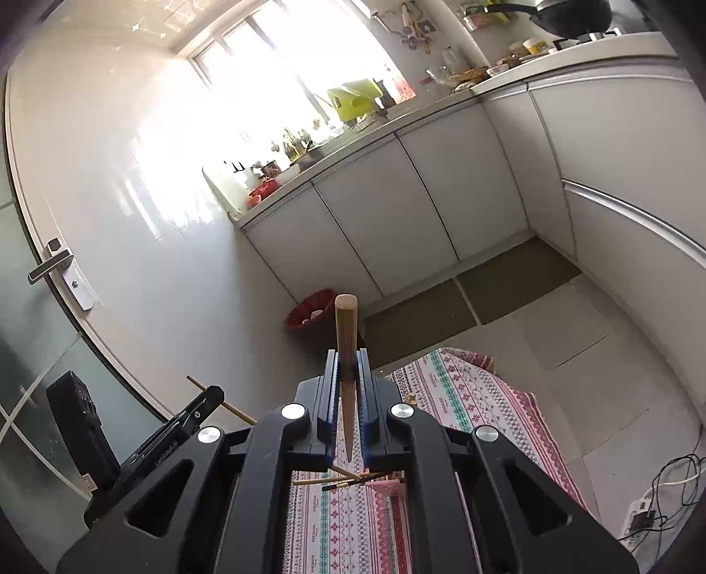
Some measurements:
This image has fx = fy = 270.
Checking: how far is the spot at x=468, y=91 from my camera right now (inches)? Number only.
30
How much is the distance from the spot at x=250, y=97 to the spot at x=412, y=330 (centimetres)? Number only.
169
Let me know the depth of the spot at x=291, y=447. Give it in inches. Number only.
3
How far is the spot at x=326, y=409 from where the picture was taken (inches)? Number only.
3
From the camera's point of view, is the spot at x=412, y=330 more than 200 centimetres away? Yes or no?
No
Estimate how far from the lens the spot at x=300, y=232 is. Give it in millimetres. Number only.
1155
